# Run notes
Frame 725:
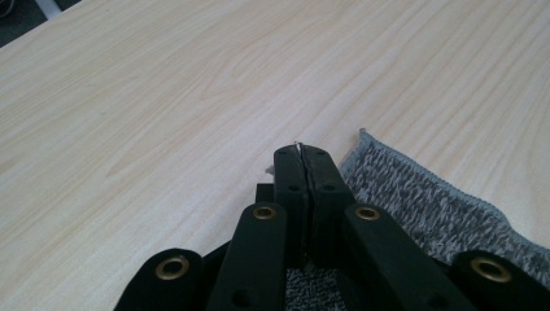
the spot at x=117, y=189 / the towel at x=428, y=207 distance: 169 millimetres
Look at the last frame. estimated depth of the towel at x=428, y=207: 137 millimetres
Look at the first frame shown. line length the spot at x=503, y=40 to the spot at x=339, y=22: 109 millimetres
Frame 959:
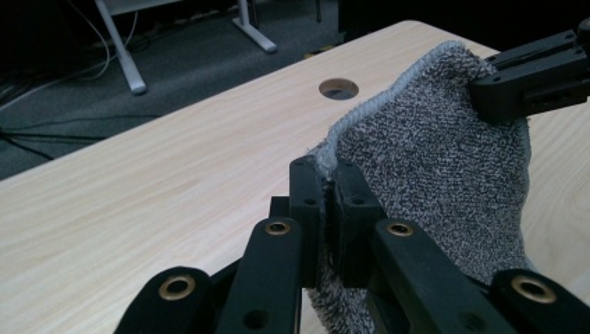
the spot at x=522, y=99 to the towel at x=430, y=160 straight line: 48 millimetres
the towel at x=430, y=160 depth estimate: 134 millimetres
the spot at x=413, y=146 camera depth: 123 millimetres
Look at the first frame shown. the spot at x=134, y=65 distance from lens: 207 millimetres
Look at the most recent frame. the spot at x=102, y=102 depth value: 1483 millimetres
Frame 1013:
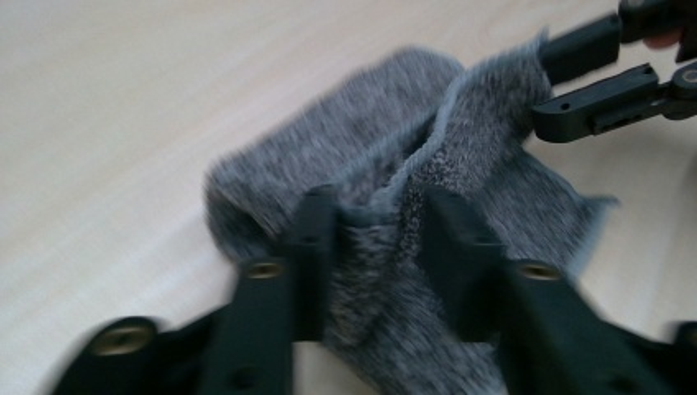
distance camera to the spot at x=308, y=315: 72 millimetres
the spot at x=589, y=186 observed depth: 194 millimetres
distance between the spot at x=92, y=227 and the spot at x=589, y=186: 242 millimetres
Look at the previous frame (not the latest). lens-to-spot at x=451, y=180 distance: 142 millimetres
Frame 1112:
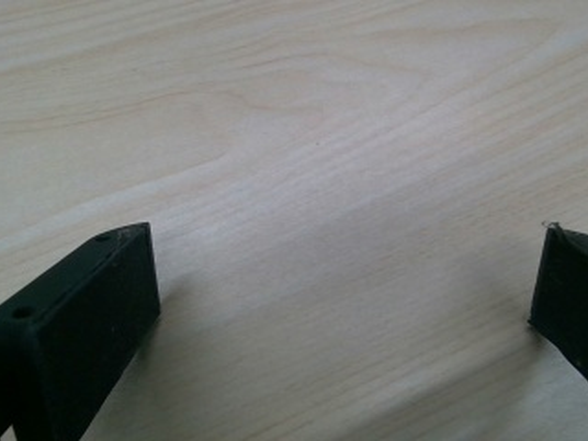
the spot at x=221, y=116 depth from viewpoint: 127 millimetres
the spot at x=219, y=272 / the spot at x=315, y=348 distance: 31 millimetres
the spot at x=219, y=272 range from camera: 105 millimetres
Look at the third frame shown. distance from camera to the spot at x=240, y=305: 60 millimetres
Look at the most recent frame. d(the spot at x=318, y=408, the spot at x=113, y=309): 50 millimetres
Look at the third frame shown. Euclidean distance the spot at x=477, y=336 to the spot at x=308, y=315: 35 millimetres
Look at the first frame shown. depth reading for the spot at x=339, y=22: 208 millimetres
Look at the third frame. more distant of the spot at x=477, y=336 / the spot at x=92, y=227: The spot at x=92, y=227
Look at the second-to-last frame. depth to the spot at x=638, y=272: 169 millimetres
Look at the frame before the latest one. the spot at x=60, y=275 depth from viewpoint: 133 millimetres
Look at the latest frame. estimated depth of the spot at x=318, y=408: 90 millimetres
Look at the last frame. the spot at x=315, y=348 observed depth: 96 millimetres
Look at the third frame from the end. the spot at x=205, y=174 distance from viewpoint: 290 millimetres
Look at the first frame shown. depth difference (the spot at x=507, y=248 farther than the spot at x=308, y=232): 22 millimetres
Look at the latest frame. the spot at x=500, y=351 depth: 94 millimetres
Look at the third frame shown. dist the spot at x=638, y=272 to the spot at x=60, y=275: 249 millimetres
